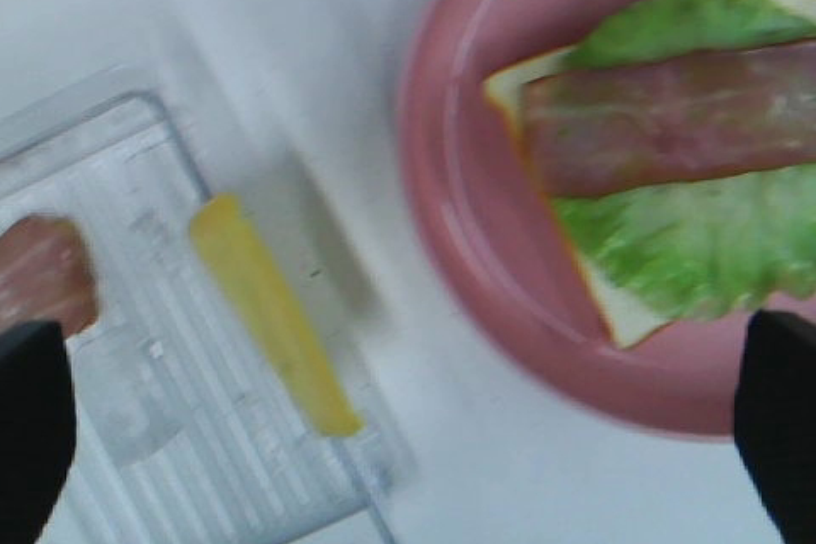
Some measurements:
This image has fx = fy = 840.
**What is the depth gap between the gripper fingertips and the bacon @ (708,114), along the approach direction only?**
16.8 centimeters

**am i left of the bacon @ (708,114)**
yes

